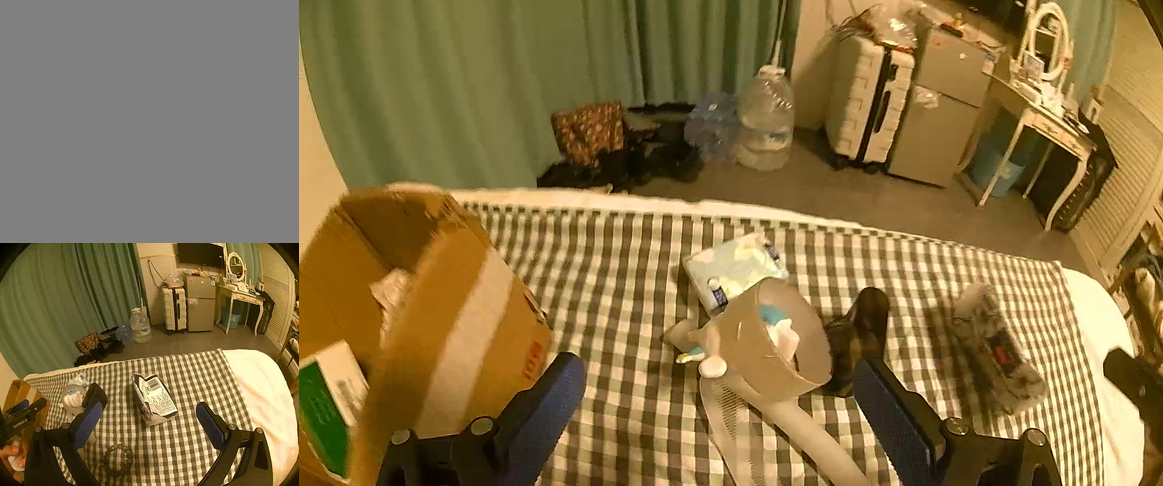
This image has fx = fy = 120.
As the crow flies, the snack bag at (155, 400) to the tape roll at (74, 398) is 0.7 ft.
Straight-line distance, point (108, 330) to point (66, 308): 3.1 ft.
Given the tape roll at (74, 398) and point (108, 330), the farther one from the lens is point (108, 330).
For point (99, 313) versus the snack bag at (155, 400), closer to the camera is the snack bag at (155, 400).
